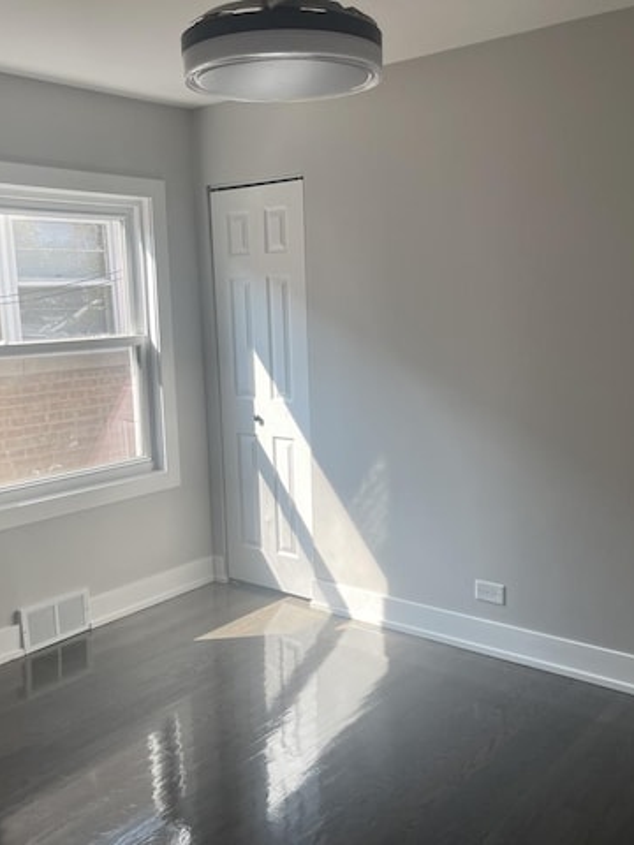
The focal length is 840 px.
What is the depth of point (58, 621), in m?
3.88
